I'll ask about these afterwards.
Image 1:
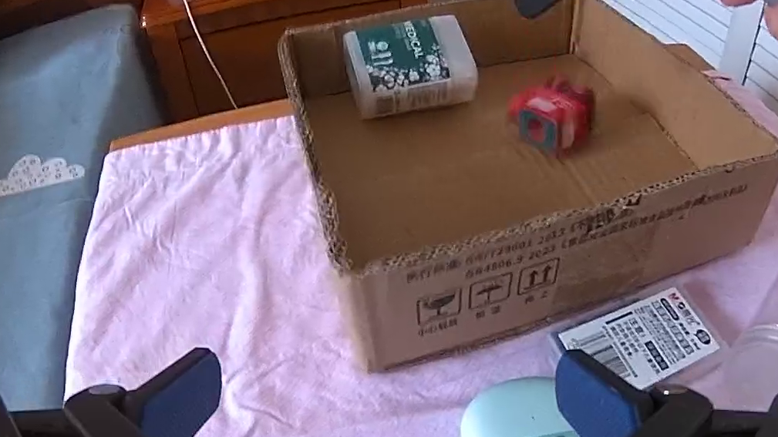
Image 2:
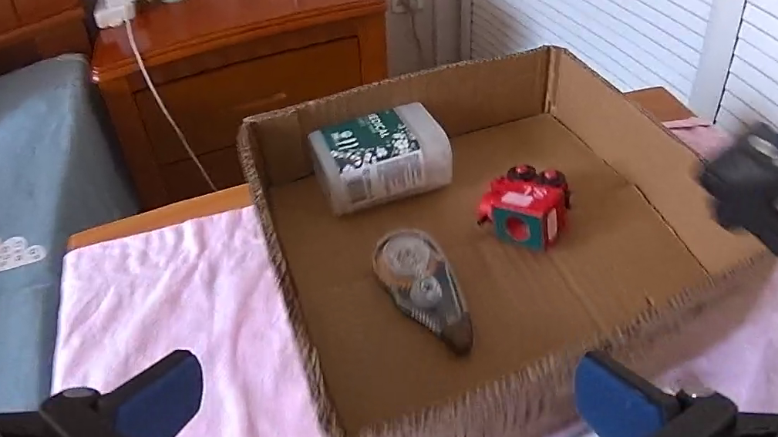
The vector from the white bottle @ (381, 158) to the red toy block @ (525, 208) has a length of 96mm.
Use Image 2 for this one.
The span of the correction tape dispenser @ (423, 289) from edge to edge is 37mm.
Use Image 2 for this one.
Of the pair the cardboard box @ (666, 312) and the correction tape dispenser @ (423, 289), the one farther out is the correction tape dispenser.
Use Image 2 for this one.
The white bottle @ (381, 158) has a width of 89mm.
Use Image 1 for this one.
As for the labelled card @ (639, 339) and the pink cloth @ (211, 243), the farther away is the pink cloth.
